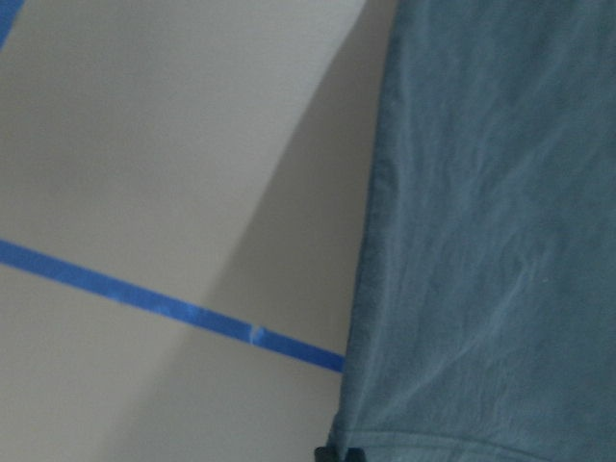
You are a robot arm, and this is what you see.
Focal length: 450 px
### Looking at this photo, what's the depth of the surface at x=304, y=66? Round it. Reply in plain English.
Maybe 9 in.

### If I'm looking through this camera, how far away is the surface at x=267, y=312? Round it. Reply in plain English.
About 9 in.

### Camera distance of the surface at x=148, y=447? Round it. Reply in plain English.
Around 8 in.

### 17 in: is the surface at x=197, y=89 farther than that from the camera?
No

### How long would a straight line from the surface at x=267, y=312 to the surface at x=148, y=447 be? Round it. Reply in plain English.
My estimate is 3 in.

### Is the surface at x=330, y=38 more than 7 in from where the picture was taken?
Yes

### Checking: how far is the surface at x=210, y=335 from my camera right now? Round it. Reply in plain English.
Close to 9 in.

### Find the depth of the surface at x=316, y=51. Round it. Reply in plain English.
It's about 9 in away.

